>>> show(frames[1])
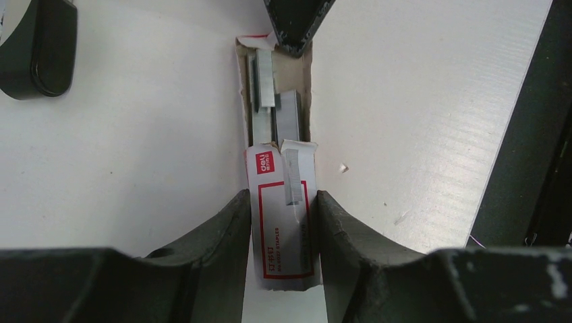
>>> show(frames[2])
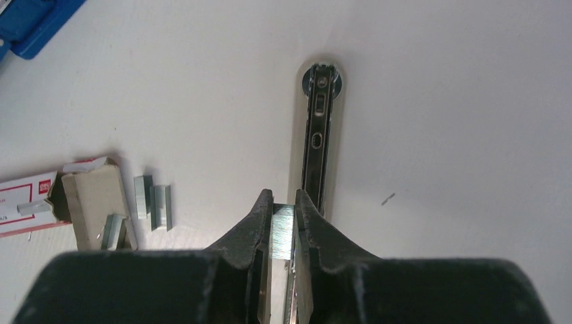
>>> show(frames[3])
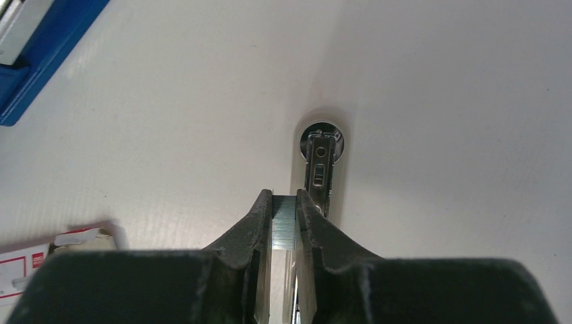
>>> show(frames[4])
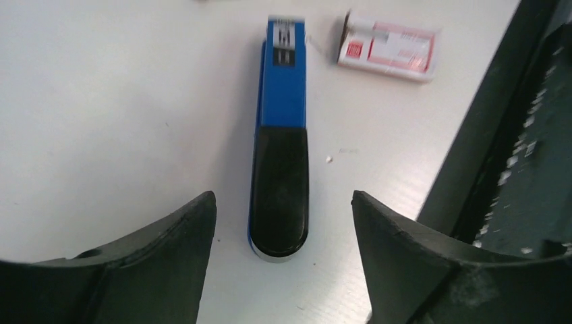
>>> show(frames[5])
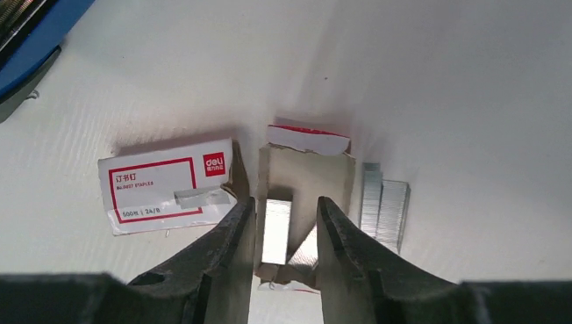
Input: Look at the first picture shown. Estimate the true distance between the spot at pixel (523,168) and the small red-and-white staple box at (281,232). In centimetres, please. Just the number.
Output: 13.2
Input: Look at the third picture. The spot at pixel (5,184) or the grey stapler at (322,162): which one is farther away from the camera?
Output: spot at pixel (5,184)
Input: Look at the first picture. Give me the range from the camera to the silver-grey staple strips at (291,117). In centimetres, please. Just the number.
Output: 15.8
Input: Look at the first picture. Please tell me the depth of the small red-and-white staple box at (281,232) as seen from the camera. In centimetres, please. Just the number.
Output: 13.0
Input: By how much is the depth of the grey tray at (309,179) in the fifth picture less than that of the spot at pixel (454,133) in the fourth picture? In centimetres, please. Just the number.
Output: 2.9
